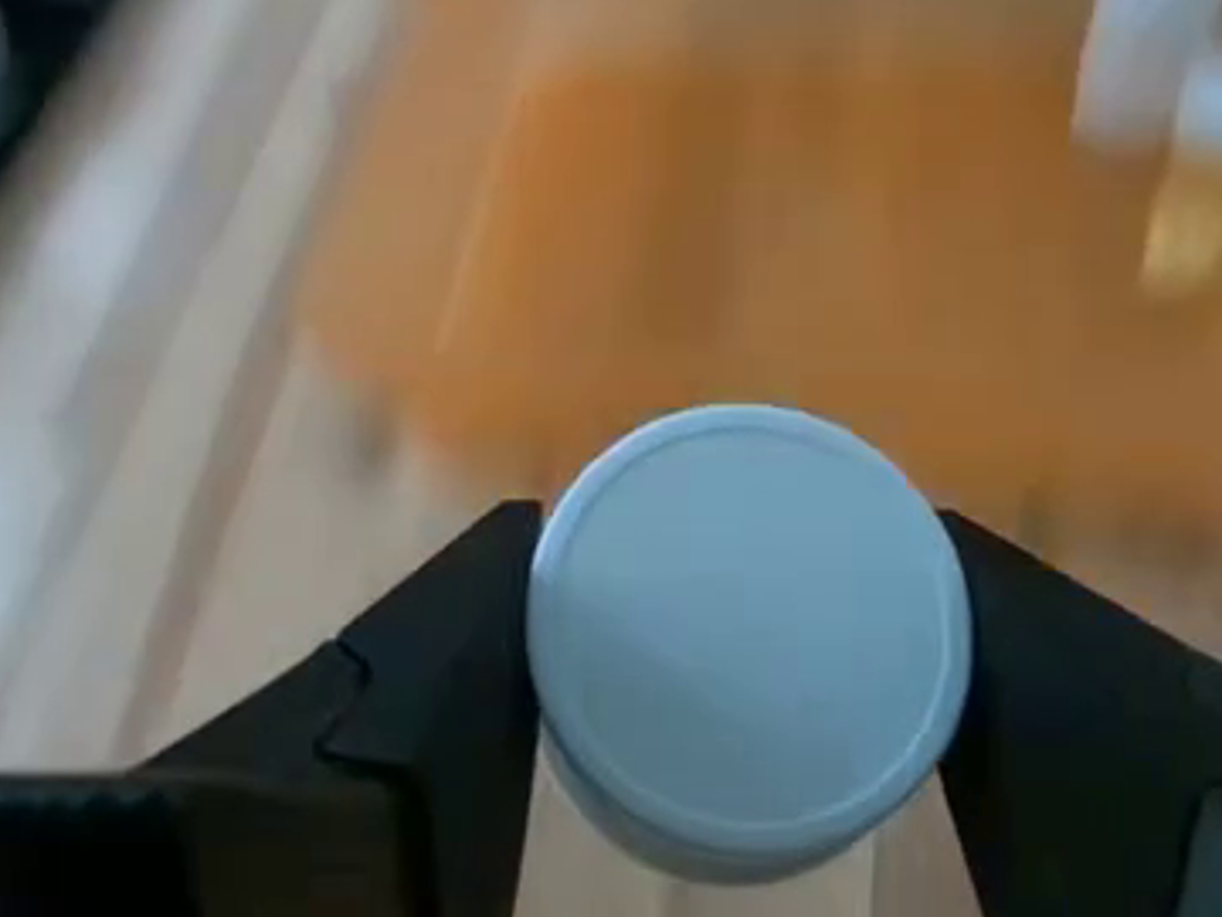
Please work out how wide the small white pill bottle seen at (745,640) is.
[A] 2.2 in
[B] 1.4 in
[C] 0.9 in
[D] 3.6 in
[B]
